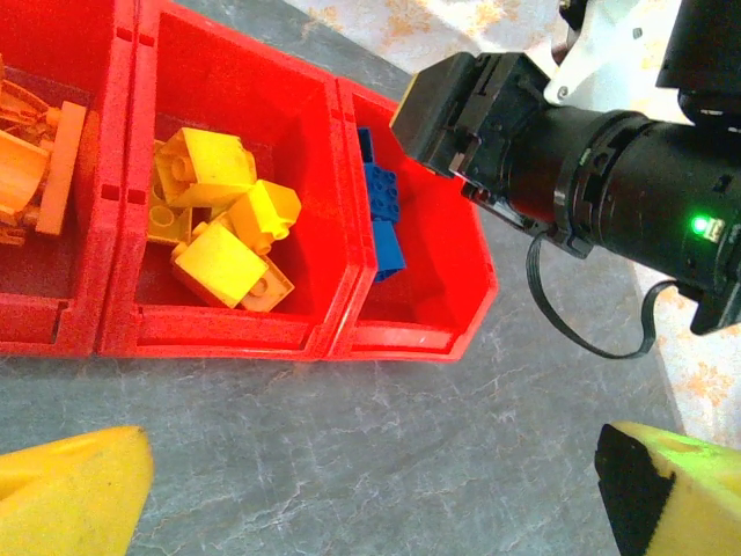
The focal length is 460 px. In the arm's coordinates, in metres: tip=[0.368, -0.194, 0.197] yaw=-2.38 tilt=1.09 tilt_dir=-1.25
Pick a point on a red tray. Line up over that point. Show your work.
Red tray: at (67, 52)
Where the gripper would land: (143, 485)
Gap right in the image ~ -0.091 m
Gap up in the image ~ 0.211 m
Image right, in the arm's axes = (cos(yaw), sin(yaw)) = (cos(-2.38), sin(-2.38)) = (-0.724, -0.690)
Image up, in the arm's axes = (-sin(yaw), cos(yaw)) = (0.690, -0.724)
Move = gap right * image right + gap up * image up = -0.091 * (-0.724, -0.690) + 0.211 * (0.690, -0.724) = (0.211, -0.090) m
New position = tip + move = (0.368, -0.194) + (0.211, -0.090) = (0.579, -0.284) m
Distance to move = sqrt(0.211**2 + (-0.090)**2) = 0.229 m
Lined up before the move (within 0.02 m)? 0.229 >= 0.02, so no
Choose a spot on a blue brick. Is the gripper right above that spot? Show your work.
Blue brick: at (389, 255)
Where the gripper would land: (143, 485)
Gap right in the image ~ 0.129 m
Gap up in the image ~ 0.156 m
Image right, in the arm's axes = (cos(yaw), sin(yaw)) = (cos(-2.38), sin(-2.38)) = (-0.724, -0.690)
Image up, in the arm's axes = (-sin(yaw), cos(yaw)) = (0.690, -0.724)
Move = gap right * image right + gap up * image up = 0.129 * (-0.724, -0.690) + 0.156 * (0.690, -0.724) = (0.014, -0.202) m
New position = tip + move = (0.368, -0.194) + (0.014, -0.202) = (0.382, -0.396) m
Distance to move = sqrt(0.014**2 + (-0.202)**2) = 0.202 m
Lined up (within 0.02 m)? 0.202 >= 0.02, so no
